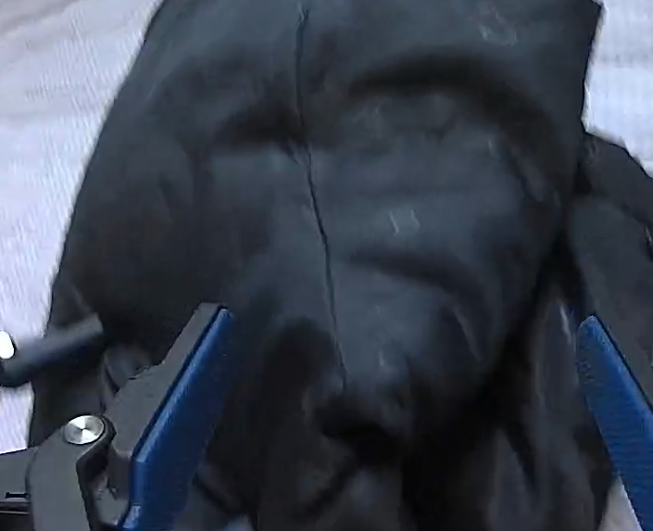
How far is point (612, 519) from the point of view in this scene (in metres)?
0.224

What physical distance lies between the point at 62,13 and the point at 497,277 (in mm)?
597

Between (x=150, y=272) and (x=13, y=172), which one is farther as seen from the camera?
(x=13, y=172)

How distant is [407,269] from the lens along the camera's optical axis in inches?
6.72

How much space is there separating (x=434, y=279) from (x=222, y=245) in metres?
0.075

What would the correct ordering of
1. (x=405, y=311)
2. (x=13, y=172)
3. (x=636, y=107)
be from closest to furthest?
(x=405, y=311), (x=636, y=107), (x=13, y=172)

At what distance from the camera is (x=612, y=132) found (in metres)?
0.295

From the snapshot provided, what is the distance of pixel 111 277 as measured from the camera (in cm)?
22.6

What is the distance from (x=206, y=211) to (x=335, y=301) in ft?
0.206

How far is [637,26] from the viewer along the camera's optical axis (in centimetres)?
30.8

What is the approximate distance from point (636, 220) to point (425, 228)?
92 millimetres

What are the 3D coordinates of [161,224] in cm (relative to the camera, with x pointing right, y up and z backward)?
(-6.3, 1.4, -21.1)

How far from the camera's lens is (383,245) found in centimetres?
17.3

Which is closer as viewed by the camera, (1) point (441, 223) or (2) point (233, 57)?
(1) point (441, 223)

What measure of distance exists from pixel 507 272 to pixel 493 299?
0.010 meters

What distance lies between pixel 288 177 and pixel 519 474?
0.129 m

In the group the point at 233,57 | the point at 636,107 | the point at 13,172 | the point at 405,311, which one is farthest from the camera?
the point at 13,172

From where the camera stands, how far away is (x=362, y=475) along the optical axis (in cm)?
17.1

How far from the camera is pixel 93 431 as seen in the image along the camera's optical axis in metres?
0.079

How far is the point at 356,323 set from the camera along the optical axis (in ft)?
0.551

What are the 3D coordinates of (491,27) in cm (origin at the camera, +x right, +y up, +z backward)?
(5.6, 8.1, -17.8)

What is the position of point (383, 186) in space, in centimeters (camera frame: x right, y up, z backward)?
(1.8, 2.5, -18.2)

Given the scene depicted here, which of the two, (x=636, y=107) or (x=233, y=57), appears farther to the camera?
(x=636, y=107)
